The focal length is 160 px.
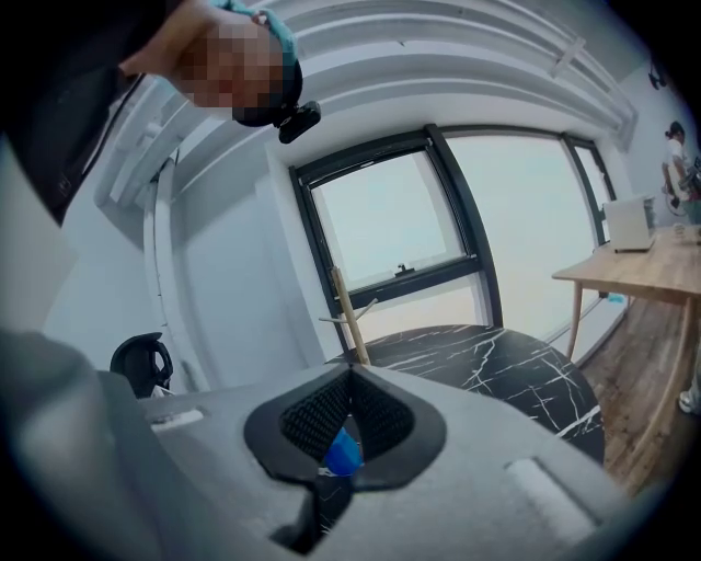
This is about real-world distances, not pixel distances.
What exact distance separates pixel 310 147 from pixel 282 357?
1.119 meters

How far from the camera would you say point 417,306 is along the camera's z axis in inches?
36.62

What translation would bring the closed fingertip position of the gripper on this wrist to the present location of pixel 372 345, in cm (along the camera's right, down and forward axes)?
(9.8, 22.8, 57.6)

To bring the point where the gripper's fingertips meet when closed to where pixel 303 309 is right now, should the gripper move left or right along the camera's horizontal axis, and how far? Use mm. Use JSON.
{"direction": "left", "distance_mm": 187}

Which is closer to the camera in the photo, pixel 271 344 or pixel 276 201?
pixel 276 201

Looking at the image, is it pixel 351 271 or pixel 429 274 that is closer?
pixel 429 274

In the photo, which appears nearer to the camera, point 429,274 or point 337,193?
point 429,274

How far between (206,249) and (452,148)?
5.303ft

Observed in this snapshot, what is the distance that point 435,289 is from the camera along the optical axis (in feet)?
2.978

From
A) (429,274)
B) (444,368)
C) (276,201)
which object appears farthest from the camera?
(429,274)

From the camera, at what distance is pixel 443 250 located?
91.1cm

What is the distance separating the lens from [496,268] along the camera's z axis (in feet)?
2.728

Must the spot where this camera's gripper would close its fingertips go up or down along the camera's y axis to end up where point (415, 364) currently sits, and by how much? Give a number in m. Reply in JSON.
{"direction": "down", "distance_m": 0.201}

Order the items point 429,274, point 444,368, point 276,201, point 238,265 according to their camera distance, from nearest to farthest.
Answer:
1. point 444,368
2. point 276,201
3. point 238,265
4. point 429,274

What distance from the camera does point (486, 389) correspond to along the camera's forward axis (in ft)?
0.827

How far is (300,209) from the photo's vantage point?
887 mm

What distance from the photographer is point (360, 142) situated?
84.9 cm

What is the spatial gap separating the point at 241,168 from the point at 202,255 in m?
0.521

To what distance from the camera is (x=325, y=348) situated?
0.692 m

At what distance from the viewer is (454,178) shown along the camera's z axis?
756 mm

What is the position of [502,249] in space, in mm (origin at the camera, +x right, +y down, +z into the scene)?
(948, -198, 818)

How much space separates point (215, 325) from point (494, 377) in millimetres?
1181

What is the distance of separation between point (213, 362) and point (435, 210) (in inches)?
65.01

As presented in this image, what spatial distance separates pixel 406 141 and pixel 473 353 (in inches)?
44.16

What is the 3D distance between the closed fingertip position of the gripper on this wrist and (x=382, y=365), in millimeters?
474

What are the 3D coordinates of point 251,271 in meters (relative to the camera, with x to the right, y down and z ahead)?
(-0.457, -0.043, 0.683)

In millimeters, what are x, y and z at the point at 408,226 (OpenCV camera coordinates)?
(334, -323, 925)
